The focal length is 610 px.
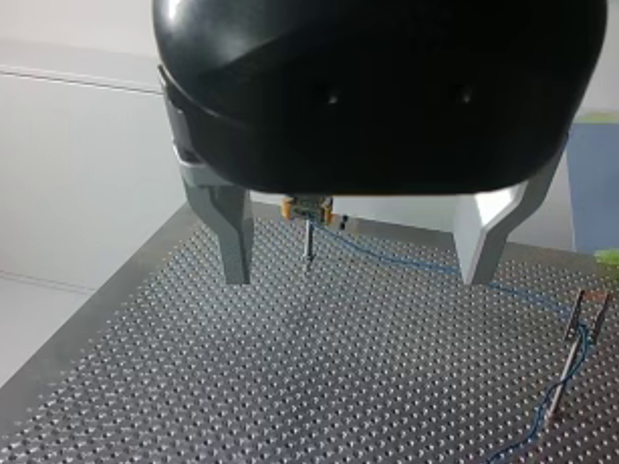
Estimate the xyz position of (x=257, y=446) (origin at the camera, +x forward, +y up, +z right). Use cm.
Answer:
(61.5, -21.7, -5.3)

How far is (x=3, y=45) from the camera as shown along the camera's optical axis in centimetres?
181.7

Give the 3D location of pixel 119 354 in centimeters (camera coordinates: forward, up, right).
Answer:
(72.5, -14.5, -22.5)

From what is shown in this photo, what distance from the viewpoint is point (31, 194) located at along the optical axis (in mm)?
1812

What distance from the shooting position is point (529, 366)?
2.456ft

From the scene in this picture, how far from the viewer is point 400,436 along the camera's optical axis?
2.087 feet

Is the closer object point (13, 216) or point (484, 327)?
point (484, 327)

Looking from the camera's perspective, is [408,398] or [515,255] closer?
[408,398]

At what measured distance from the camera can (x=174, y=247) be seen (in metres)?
0.948

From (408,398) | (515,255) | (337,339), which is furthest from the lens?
(515,255)

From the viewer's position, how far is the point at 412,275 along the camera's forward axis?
36.15 inches

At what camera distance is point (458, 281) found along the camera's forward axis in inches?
35.81

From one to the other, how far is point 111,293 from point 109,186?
968mm

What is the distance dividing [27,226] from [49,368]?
1318 mm

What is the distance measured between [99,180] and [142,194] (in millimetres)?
128

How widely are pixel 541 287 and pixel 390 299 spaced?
23.6cm

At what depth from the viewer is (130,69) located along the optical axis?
5.459 feet
